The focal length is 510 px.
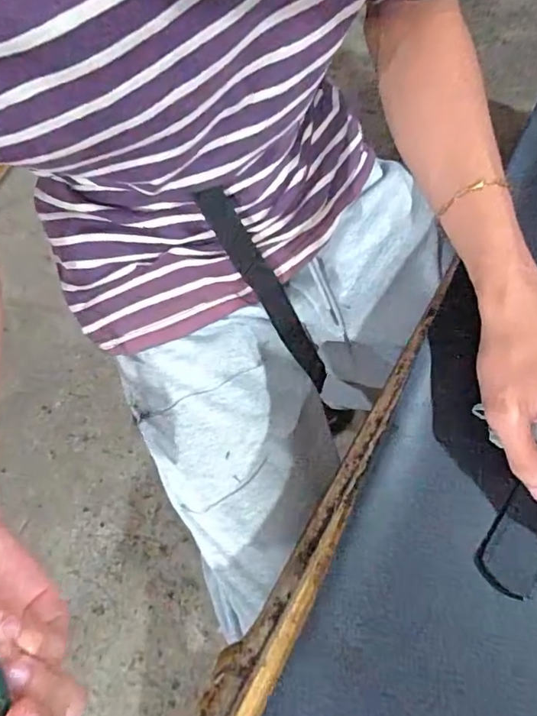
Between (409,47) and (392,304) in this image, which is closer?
(409,47)

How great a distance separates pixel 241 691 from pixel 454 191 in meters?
0.350

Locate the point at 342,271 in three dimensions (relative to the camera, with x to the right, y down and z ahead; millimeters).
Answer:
(71, -83, 483)

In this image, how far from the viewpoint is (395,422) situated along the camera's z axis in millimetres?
329

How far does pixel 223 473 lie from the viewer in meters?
0.405

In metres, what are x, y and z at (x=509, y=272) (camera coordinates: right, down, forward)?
(0.156, -0.056, 0.327)

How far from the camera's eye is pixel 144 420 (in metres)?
0.433

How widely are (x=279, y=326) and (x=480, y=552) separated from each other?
236 mm

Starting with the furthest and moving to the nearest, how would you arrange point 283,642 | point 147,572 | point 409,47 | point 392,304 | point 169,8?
point 147,572 > point 392,304 > point 409,47 > point 283,642 > point 169,8

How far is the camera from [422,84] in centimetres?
35.6

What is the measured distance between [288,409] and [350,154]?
25.0 centimetres

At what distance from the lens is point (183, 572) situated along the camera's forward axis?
1024mm

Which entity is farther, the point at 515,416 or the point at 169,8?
the point at 515,416

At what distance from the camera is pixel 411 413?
331mm

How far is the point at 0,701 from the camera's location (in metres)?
0.217

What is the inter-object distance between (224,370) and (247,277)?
0.081m

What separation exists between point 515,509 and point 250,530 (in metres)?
0.190

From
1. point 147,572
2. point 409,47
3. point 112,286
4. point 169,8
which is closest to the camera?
point 169,8

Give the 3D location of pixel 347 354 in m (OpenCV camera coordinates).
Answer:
(0.116, -0.006, 0.744)

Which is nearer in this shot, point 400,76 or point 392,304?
point 400,76

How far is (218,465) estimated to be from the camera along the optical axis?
0.405 m

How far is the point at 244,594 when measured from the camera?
0.416 m
